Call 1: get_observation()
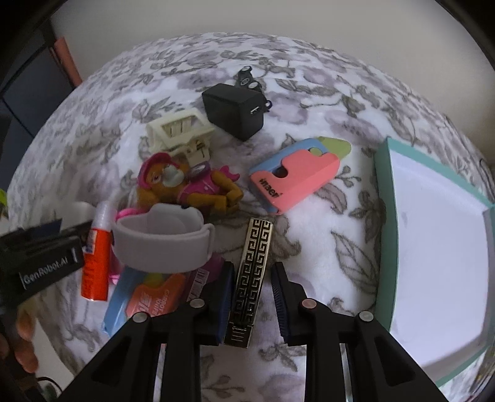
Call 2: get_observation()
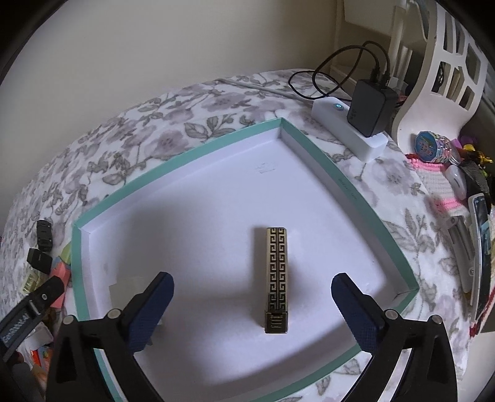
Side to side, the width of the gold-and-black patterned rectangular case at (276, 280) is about 0.015 m.
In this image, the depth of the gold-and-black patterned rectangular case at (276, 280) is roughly 0.127 m.
